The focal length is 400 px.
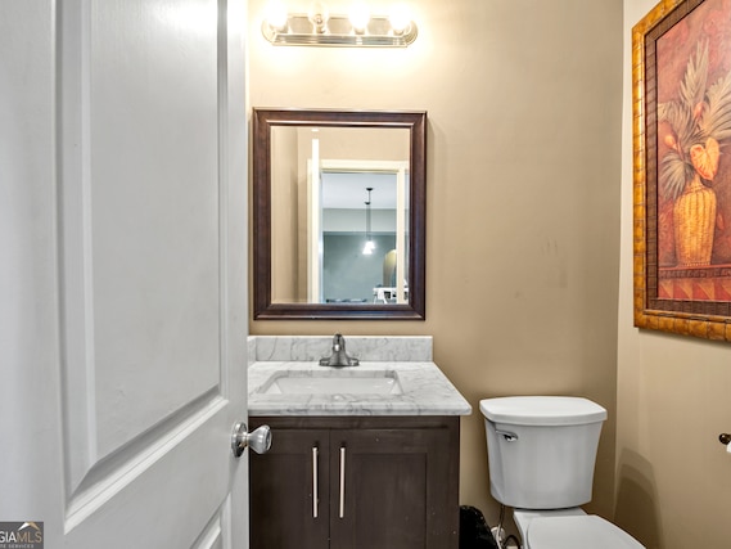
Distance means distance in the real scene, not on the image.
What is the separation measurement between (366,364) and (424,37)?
53.5 inches

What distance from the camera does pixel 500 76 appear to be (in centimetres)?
166

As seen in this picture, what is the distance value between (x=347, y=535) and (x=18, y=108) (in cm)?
121

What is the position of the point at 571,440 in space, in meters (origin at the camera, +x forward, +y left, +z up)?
(1.43, -0.74, -0.60)

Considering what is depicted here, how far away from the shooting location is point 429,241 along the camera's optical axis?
5.47 feet

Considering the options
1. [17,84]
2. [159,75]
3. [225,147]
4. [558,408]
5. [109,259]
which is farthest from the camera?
[558,408]

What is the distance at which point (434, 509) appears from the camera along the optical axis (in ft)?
3.69

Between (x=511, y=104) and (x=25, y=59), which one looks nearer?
(x=25, y=59)

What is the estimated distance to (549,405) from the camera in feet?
5.03

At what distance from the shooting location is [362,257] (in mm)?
1666

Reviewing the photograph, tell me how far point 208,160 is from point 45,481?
1.54 feet

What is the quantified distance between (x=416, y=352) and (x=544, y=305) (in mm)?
576

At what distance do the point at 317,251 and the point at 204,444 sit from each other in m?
1.09

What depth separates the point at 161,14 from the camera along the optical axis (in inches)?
19.8

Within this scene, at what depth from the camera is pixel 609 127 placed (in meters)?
1.67

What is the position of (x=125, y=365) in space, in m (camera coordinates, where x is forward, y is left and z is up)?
(0.43, 0.26, -0.10)

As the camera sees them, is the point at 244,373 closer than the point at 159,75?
No

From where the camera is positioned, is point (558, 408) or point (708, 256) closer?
point (708, 256)

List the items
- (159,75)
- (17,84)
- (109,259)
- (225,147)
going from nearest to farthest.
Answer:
(17,84) < (109,259) < (159,75) < (225,147)

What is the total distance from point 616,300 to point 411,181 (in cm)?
100

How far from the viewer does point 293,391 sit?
149 centimetres

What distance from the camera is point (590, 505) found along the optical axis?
1704mm

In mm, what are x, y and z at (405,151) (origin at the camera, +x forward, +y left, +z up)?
(1648, -166, 508)
